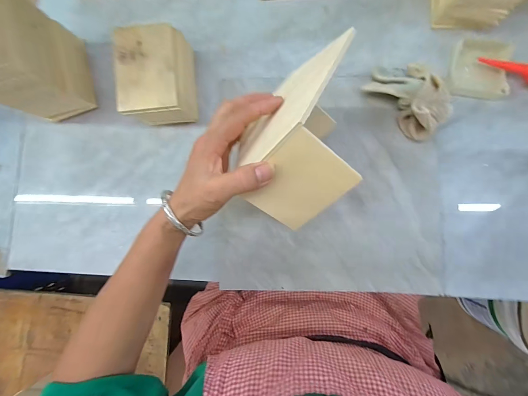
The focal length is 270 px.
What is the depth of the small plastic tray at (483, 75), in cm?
37.6
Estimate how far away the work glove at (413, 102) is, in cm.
35.7
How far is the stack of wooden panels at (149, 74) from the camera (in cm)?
36.9
